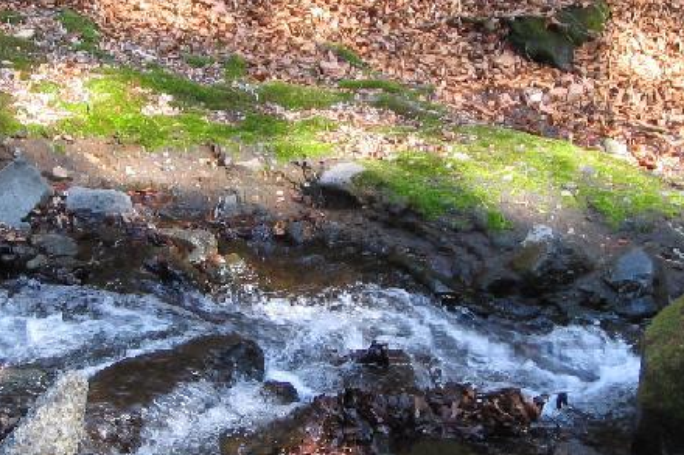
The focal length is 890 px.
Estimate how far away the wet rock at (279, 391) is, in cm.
708.2
